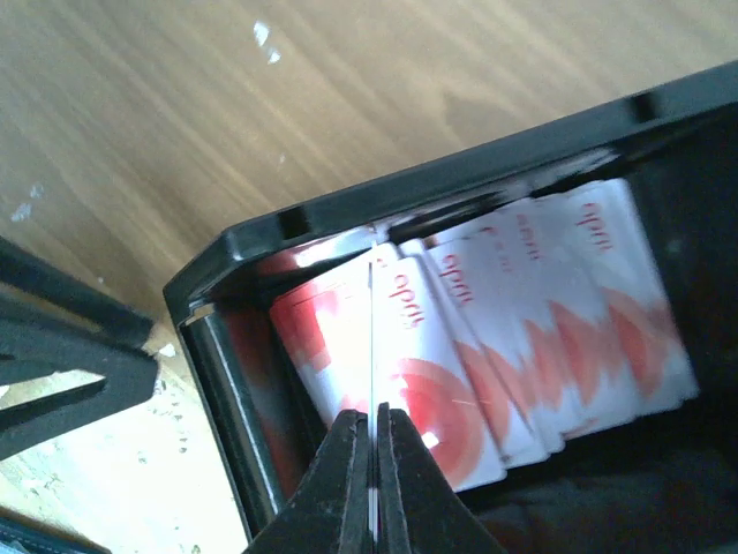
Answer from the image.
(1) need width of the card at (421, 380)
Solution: Approximately 33 mm.
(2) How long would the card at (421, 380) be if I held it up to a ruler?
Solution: Approximately 83 mm.
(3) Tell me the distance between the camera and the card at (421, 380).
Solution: Approximately 161 mm.
